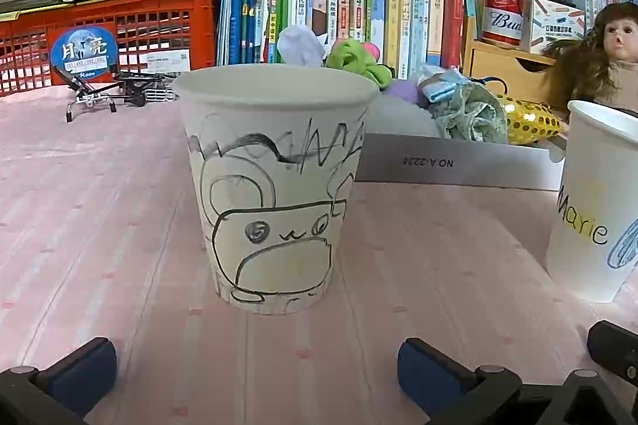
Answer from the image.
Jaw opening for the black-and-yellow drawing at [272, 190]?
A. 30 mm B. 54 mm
B
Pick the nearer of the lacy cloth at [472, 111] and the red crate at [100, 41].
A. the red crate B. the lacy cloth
B
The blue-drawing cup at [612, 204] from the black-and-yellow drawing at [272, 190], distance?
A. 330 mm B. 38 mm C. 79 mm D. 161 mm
D
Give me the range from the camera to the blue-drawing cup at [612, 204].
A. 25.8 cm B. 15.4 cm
B
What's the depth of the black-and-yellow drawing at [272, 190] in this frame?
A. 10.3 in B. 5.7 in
B
